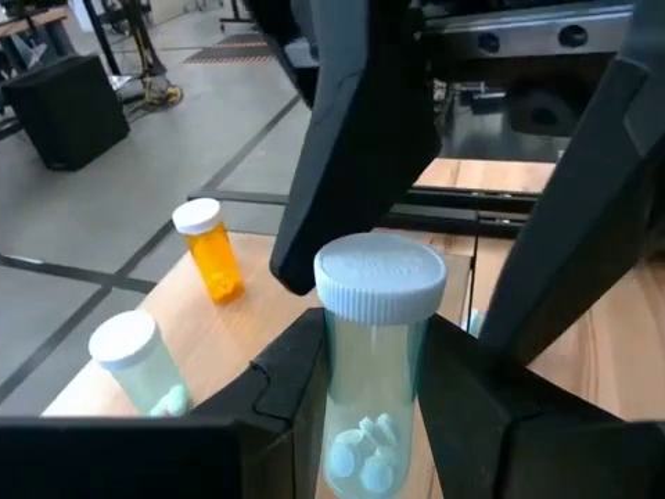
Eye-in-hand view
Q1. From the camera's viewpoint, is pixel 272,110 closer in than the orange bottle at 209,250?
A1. No

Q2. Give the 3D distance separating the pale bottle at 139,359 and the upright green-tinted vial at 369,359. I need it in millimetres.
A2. Around 130 millimetres.

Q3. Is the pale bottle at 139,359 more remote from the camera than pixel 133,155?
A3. No

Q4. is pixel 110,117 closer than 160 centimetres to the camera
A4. No

